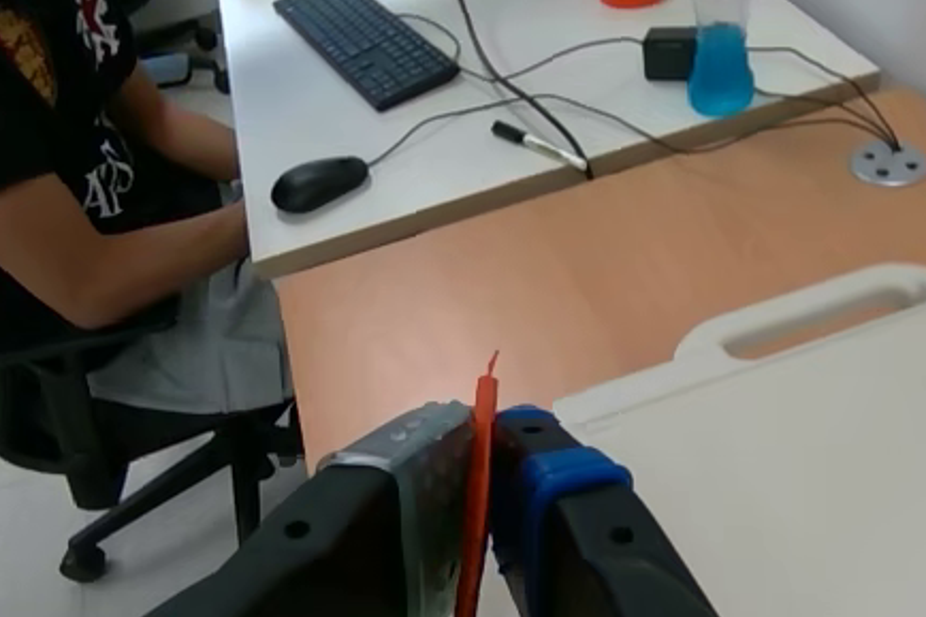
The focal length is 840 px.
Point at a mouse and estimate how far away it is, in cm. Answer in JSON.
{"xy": [318, 182], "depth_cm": 85.7}
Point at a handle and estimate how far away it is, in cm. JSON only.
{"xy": [897, 285], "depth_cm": 39.7}
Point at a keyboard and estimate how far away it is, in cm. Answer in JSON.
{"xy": [374, 50], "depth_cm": 104.5}
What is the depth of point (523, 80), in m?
0.97
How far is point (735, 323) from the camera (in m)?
0.40
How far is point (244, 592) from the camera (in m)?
0.08
